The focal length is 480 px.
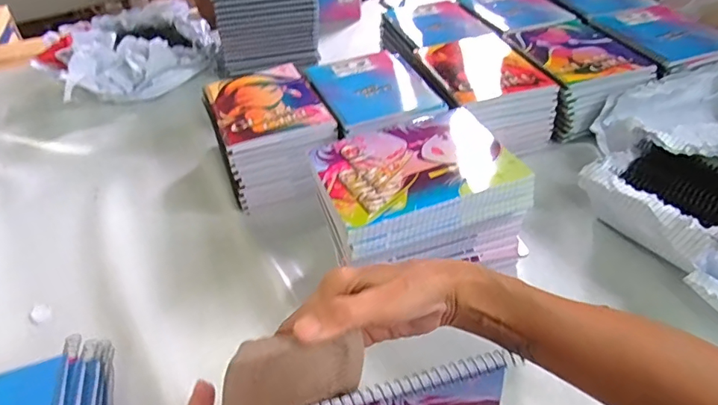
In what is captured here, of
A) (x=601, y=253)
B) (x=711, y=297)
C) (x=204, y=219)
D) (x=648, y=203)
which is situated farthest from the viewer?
(x=204, y=219)

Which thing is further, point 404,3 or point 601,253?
point 404,3

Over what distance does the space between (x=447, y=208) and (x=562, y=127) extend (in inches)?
16.15

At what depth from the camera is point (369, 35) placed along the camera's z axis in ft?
3.585

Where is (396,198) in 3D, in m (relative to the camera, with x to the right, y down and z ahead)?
(0.036, -0.004, 0.462)

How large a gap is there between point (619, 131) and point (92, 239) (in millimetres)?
762

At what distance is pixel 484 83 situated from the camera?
746mm

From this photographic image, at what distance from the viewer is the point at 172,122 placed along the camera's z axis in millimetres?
900

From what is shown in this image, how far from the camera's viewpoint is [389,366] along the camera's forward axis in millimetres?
495

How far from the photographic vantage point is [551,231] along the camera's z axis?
0.630 meters

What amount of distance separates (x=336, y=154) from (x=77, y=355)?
0.316 meters

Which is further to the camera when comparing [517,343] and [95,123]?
[95,123]

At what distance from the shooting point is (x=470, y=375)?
30.6cm

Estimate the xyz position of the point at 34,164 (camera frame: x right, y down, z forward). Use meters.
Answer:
(-0.560, -0.066, 0.827)

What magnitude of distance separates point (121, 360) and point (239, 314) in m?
0.131

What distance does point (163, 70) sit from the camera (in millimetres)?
970

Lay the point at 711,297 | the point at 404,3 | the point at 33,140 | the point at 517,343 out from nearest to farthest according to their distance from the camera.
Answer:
the point at 517,343, the point at 711,297, the point at 33,140, the point at 404,3

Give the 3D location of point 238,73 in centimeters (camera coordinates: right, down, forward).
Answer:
(-26.2, -28.0, 104.1)

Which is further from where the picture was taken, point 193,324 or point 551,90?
point 551,90

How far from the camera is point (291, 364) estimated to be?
0.874ft

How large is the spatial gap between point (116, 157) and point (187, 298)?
37.7 centimetres

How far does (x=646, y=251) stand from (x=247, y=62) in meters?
0.815

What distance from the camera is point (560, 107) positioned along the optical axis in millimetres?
744
